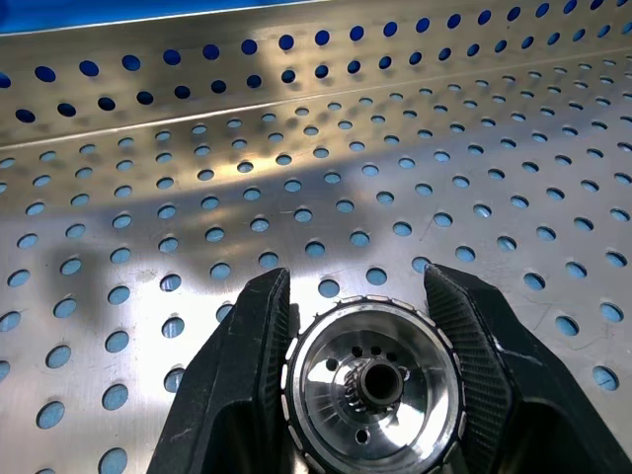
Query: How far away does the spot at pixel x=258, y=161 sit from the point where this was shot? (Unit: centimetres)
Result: ~15.5 centimetres
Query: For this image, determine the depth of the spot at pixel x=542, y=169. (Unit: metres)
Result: ~0.151 metres
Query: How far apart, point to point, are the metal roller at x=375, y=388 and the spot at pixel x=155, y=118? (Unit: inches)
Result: ~5.7 inches
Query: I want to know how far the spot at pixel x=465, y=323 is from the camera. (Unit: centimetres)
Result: ~7.7 centimetres
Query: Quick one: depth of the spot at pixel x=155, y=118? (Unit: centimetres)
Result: ~16.8 centimetres
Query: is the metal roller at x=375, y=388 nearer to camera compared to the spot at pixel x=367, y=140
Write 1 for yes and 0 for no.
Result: 1
